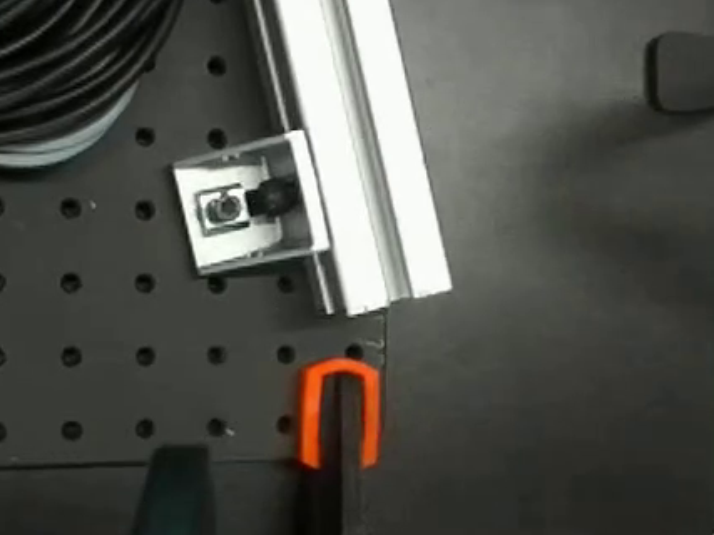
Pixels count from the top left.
- Distance of the black table @ x=564, y=405 from the lens? Round it.
- 49 centimetres
- Which object has the greater depth, the spot at x=607, y=268 or the spot at x=119, y=131?
- the spot at x=607, y=268
- Tell me the distance between the black table @ x=564, y=405 and the spot at x=607, y=268. Round it.
- 6 centimetres
- The spot at x=382, y=458 to the spot at x=119, y=131, how far? Round it.
- 15 centimetres
- Estimate the distance that separates the spot at x=338, y=14 and the spot at x=330, y=136. Round it.
- 4 centimetres
- For this image, determine the depth of the spot at x=510, y=56. Round it.
- 48 centimetres
- How far is the spot at x=338, y=14 from where the picture was taken? Round it.
- 42 centimetres
- Please report the distance between the lens and the spot at x=330, y=136. Round it.
- 41 centimetres
